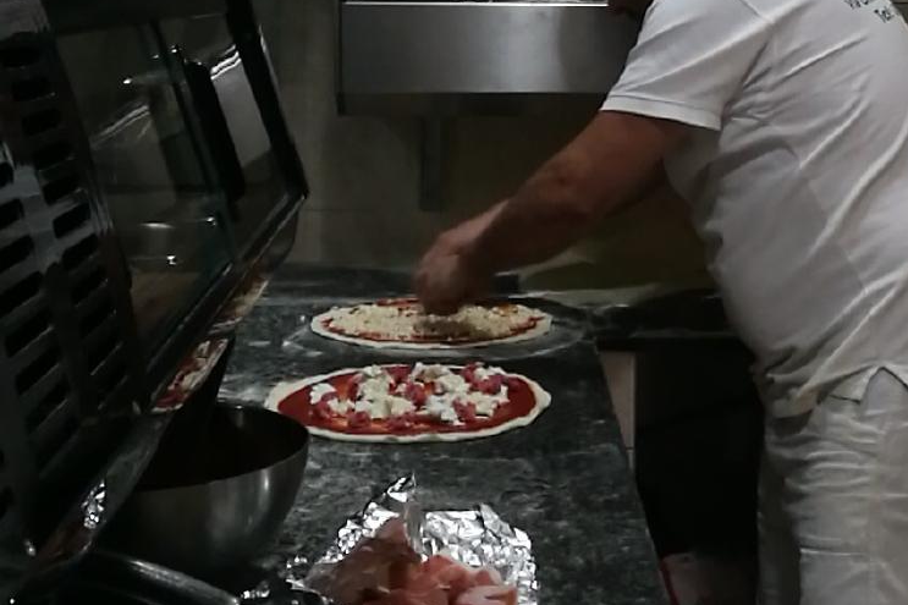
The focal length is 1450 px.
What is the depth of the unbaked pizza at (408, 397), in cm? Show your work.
Endpoints: (267, 403), (550, 403)
Real size ≈ 39.0 cm
Apparent size = 550 − 267 = 283 px
Distance = focal length × real size / apparent size = 1450 × 39.0 / 283 = 199.8 cm
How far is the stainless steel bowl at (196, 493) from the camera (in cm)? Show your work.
Endpoints: (268, 408), (171, 569)
Real size ≈ 16.3 cm
Apparent size = √((268 − 171)² + (569 − 408)²) = 188 px
Distance = focal length × real size / apparent size = 1450 × 16.3 / 188 = 125.7 cm
